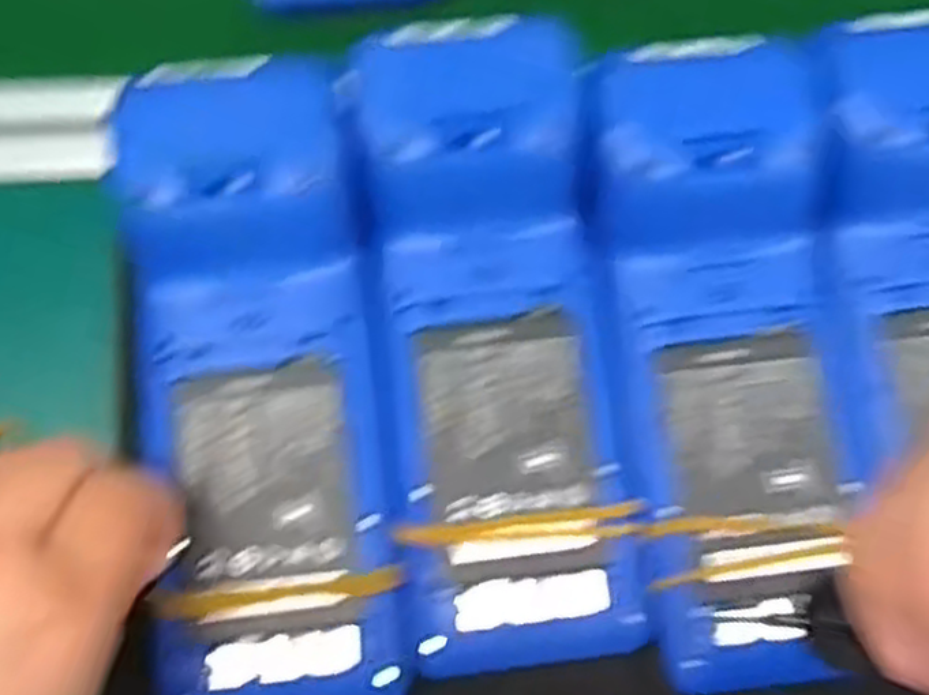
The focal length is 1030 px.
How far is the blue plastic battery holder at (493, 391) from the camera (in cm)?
34.7
